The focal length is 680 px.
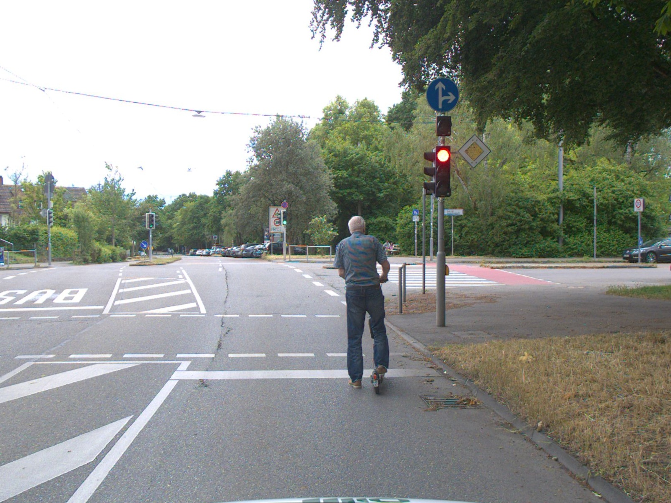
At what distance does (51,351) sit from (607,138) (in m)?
15.3

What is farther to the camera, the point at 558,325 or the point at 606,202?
the point at 606,202

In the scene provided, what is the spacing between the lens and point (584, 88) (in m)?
16.0

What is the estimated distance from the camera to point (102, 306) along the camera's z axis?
1558 cm

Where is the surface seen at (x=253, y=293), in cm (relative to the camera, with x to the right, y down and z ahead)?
(-235, 113, 1922)

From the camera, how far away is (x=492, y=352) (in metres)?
8.04

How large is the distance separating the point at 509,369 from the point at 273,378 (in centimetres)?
265

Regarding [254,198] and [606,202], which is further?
[254,198]

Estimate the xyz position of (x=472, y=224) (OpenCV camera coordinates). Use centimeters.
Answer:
(878, -162, 4370)

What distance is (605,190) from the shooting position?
43.3 m

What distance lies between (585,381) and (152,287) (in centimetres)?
1644

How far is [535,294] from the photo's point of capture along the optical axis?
60.0 ft

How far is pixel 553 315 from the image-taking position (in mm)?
13393

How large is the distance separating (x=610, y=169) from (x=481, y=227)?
9.95m

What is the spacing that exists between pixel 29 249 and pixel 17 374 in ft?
140

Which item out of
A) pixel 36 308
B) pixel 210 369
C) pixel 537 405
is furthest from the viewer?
pixel 36 308

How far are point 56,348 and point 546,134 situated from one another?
51.6ft

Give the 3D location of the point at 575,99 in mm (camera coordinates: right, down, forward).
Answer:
(5548, -3368, 15793)

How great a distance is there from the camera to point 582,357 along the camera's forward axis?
7.27 metres

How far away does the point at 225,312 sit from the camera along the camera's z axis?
47.9 ft

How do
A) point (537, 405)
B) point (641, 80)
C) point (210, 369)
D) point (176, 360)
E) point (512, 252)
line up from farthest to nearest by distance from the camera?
point (512, 252) → point (641, 80) → point (176, 360) → point (210, 369) → point (537, 405)

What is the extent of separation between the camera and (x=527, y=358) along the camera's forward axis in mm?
7470

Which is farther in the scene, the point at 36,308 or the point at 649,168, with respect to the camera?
the point at 649,168
